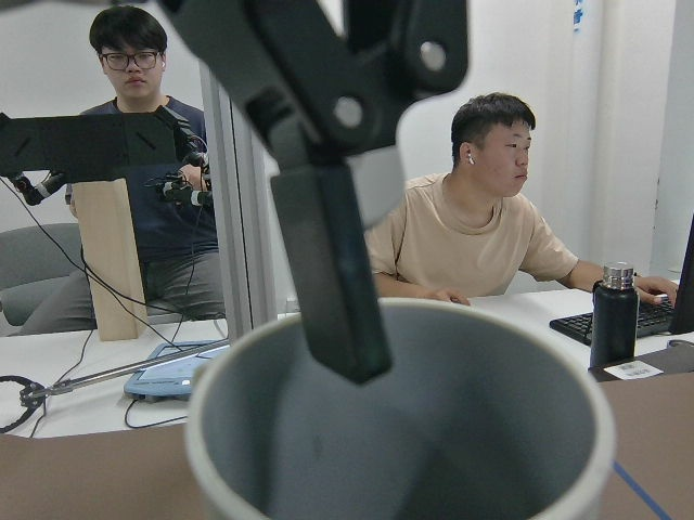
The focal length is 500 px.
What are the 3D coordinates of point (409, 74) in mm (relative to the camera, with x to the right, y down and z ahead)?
(16, -48, 129)

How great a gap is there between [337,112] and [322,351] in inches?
2.27

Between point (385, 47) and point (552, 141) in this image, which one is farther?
point (552, 141)

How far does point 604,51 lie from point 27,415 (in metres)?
2.532

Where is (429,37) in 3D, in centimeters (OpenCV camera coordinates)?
(2.1, -5.7, 12.9)

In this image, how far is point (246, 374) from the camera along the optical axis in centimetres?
12.0

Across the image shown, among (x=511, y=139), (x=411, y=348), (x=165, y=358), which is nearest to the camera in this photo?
(x=411, y=348)

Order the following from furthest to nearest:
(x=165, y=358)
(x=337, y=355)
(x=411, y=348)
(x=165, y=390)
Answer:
(x=165, y=358) > (x=165, y=390) > (x=411, y=348) > (x=337, y=355)

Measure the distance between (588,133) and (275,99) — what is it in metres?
2.626

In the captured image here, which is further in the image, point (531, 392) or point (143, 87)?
point (143, 87)

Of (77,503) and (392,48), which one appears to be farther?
(77,503)

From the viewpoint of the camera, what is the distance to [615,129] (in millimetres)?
2228

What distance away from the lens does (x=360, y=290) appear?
0.127 metres

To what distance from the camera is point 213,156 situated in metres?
0.572

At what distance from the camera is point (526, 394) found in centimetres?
12.5

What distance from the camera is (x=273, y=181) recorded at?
0.441 ft

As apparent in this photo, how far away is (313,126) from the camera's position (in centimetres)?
11.9

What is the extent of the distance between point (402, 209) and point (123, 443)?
95.5 centimetres

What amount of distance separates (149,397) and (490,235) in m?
0.965

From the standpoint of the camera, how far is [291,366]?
0.129 meters

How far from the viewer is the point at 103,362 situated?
1.128 m

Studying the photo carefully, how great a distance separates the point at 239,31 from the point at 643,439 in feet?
2.201

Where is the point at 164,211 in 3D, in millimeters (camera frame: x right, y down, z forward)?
(-563, -143, 1535)
